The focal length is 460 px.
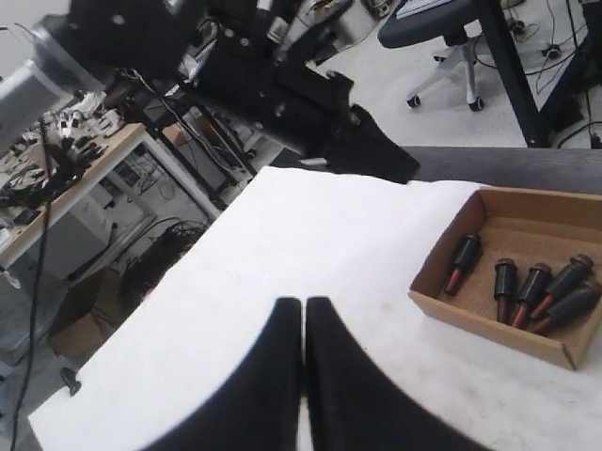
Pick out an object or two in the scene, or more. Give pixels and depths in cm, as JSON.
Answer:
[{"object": "office chair", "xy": [442, 28], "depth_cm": 205.6}]

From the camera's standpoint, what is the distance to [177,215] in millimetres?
2845

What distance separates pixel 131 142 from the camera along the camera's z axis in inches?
71.64

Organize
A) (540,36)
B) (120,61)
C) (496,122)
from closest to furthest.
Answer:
(120,61) → (496,122) → (540,36)

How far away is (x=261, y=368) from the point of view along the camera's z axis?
0.08 m

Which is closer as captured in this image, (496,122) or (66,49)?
(66,49)

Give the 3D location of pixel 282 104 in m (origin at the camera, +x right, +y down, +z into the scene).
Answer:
(-0.014, -0.072, 0.333)

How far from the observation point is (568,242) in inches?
17.89

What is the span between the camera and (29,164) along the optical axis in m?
2.40

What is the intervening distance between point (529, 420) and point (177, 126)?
2409 millimetres

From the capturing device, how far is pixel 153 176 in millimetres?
3492

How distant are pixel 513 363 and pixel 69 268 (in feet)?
10.37

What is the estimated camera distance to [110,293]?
7.075 ft

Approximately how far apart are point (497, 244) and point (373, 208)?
19.8 centimetres

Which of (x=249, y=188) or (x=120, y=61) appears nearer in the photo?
(x=120, y=61)

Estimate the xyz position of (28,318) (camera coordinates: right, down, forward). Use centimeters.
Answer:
(-174.2, 72.8, 296.9)

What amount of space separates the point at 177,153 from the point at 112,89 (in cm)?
39.2

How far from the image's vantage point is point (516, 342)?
0.40 m
